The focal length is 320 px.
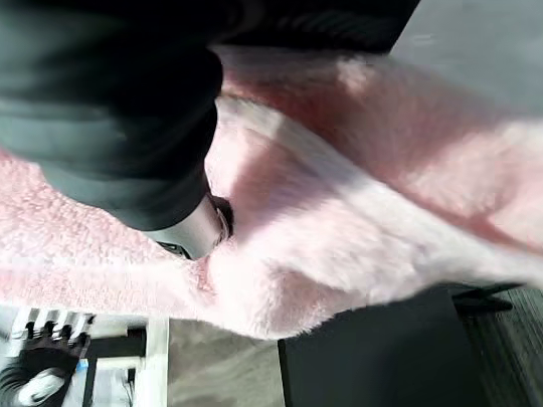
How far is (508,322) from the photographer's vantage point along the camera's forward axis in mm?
763

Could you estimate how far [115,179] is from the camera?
0.060 metres

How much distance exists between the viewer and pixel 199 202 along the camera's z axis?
9.2 cm

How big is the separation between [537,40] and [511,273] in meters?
0.152

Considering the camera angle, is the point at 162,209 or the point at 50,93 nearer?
the point at 50,93

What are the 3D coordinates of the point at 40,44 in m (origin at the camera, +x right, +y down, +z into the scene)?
(-0.029, -0.020, 0.039)

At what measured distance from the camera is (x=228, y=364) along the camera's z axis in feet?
1.195

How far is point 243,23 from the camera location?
0.297 ft

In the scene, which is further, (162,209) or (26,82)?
(162,209)

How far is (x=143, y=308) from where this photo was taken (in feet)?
0.443

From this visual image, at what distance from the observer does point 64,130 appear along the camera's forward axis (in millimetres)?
48

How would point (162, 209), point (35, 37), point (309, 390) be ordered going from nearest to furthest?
point (35, 37) → point (162, 209) → point (309, 390)

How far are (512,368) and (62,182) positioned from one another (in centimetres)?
96.6

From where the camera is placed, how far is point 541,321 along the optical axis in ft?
2.329

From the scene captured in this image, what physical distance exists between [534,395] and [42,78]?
0.966 meters

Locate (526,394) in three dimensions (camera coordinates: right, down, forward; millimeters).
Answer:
(552, 415, 687)

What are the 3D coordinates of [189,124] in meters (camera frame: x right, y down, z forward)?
(-0.016, -0.016, 0.063)

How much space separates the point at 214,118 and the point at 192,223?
0.032 m

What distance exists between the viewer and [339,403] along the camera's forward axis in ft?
1.309

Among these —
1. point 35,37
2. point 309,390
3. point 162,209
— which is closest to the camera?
point 35,37

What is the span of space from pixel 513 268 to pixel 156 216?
0.376 ft

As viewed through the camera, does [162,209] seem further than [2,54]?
Yes
